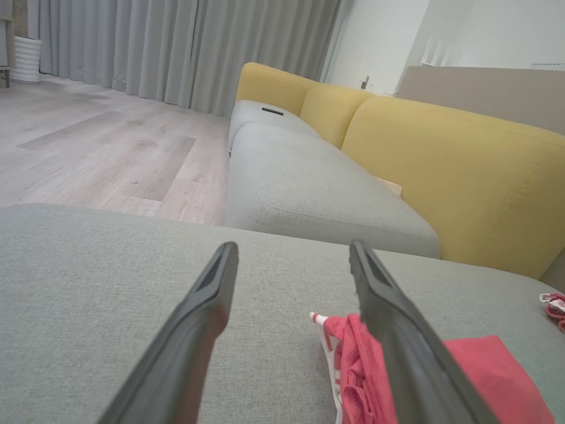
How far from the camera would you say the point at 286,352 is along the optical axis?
0.248 meters

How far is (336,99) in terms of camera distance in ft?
6.367

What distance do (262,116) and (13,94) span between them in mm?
1909

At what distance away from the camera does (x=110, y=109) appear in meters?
2.447

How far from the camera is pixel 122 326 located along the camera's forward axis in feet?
0.768

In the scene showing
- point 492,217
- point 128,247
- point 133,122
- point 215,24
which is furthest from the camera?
point 215,24

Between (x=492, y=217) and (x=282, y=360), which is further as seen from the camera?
(x=492, y=217)

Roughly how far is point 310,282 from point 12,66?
3107 millimetres

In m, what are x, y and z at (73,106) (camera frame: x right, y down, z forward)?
(-1.609, -0.814, 2.241)

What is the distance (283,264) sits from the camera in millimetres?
375

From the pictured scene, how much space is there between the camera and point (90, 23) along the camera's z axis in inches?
119.66

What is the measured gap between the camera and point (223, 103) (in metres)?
3.581

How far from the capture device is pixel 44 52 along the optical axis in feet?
10.094

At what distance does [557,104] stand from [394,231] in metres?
0.727

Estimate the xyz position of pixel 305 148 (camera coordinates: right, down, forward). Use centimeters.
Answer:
(9.5, -25.7, 118.2)

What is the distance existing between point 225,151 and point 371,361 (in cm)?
219.8

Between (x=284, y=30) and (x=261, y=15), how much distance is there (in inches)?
11.59

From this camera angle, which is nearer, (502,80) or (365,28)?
(502,80)

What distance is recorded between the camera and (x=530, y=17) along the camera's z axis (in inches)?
50.88

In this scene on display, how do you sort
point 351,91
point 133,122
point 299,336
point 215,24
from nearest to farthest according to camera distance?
point 299,336
point 351,91
point 133,122
point 215,24

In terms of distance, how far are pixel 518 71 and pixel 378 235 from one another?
921 mm

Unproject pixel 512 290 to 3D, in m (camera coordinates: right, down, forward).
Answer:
(0.413, 0.141, 0.487)

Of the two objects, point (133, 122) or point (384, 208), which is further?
point (133, 122)
